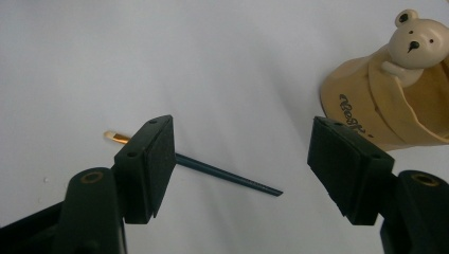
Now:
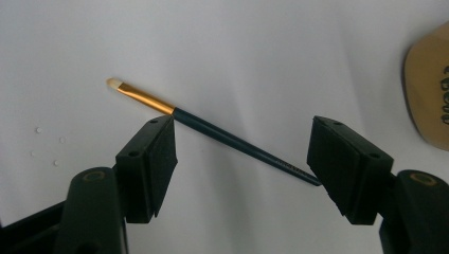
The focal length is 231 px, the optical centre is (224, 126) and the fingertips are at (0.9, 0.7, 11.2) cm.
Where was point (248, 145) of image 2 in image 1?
[223, 172]
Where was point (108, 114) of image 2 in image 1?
[105, 160]
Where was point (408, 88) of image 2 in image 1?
[327, 113]
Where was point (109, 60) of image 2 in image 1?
[105, 118]
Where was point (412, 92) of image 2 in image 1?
[329, 115]
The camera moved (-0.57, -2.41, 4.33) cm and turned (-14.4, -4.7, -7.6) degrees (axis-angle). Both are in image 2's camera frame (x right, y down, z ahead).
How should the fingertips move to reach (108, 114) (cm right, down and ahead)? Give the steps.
Match in image 1: (105, 160)
Lens distortion: small
With the camera's turn undone = (105, 160) rotated by (14.4, 4.7, 7.6) degrees = (128, 87)
Parallax in y = 87 - 114 = -27 px
Pixels from centre = 87 - 126 = -39 px
Depth = (focal length * move down - pixels from centre * move ahead) / parallax = (231 * (-2.41) - (-39) * 4.33) / (-27) = (-556.71 - (-168.87)) / (-27) = -387.84 / (-27) = 14.4 cm
Right of the camera = (x - centre x) * depth / focal length = (108 - 224) * 14.4 / 231 = -7.2 cm
Down from the camera = (y - centre y) * depth / focal length = (114 - 126) * 14.4 / 231 = -0.7 cm
From the fingertips = (right, down, depth) - fingertips = (-7.2, -0.7, 14.4) - (0.9, 0.7, 11.2) = (-8.1, -1.4, 3.2) cm
Between the fingers? no
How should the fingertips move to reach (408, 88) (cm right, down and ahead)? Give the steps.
Match in image 1: (327, 113)
Lens distortion: small
With the camera's turn undone = (327, 113) rotated by (14.4, 4.7, 7.6) degrees = (360, 68)
Parallax in x = 360 - 408 = -48 px
Pixels from centre = 360 - 224 = 136 px
Depth = (focal length * move right - pixels from centre * move ahead) / parallax = (231 * (-0.57) - 136 * 4.33) / (-48) = (-131.67 - 588.88) / (-48) = -720.55 / (-48) = 15.0 cm
Right of the camera: about 12.1 cm
Down from the camera: about -2.5 cm
From the fingertips = (right, down, depth) - fingertips = (12.1, -2.5, 15.0) - (0.9, 0.7, 11.2) = (11.2, -3.2, 3.8) cm
Between the fingers? no
